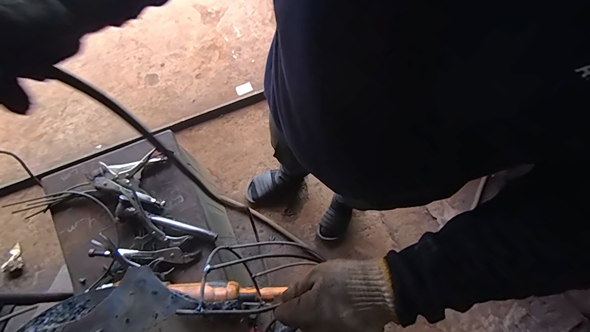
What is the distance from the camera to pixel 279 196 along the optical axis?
4.056ft

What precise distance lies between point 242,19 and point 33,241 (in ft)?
4.565

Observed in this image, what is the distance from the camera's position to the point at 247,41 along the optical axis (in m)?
1.511

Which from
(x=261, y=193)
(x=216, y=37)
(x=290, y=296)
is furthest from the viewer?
(x=216, y=37)

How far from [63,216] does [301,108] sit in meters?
0.720

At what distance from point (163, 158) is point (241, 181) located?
56.7cm

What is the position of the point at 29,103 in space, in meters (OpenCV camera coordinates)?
(-0.231, -0.055, 0.261)

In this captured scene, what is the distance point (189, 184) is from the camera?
0.746m

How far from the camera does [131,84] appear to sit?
1.458 meters

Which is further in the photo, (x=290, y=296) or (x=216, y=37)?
(x=216, y=37)

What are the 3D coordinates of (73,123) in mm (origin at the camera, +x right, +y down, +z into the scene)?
(-1021, -194, 1384)

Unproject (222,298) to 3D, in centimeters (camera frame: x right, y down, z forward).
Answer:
(-15.2, 27.6, 63.2)

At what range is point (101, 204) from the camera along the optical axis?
0.741 meters

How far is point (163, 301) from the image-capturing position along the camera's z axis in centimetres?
38.2

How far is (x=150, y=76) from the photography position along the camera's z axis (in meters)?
1.463

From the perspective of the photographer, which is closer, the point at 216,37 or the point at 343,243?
the point at 343,243

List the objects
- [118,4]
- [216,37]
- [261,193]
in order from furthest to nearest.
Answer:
[216,37]
[261,193]
[118,4]

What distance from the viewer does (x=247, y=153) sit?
1.326 meters

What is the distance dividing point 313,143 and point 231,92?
45.25 inches

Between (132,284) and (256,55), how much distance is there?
1.288 meters

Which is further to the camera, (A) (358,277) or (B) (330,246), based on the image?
(B) (330,246)

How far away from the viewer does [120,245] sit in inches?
28.18

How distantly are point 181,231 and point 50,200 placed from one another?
0.319 meters
